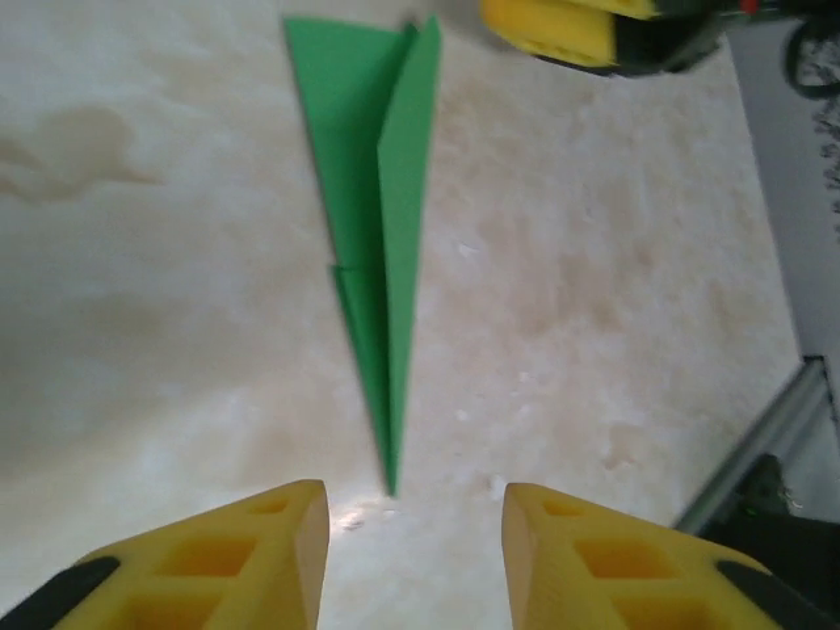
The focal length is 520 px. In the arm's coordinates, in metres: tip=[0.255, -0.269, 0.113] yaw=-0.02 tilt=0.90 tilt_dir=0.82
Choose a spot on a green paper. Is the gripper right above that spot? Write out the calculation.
Green paper: at (365, 79)
Going straight down, the gripper lands at: (219, 460)
Error right in the image ≈ 0.049 m
Error up in the image ≈ 0.157 m
Image right, in the arm's axes = (cos(yaw), sin(yaw)) = (cos(-0.02), sin(-0.02)) = (1.000, -0.020)
Image up, in the arm's axes = (-sin(yaw), cos(yaw)) = (0.020, 1.000)
Move = error right × image right + error up × image up = 0.049 × (1.000, -0.020) + 0.157 × (0.020, 1.000) = (0.052, 0.156) m
New position = tip + move = (0.255, -0.269) + (0.052, 0.156) = (0.307, -0.113) m
Distance to move = √(0.052² + 0.156²) = 0.164 m
Lined up (within 0.02 m)? 0.164 ≥ 0.02, so no
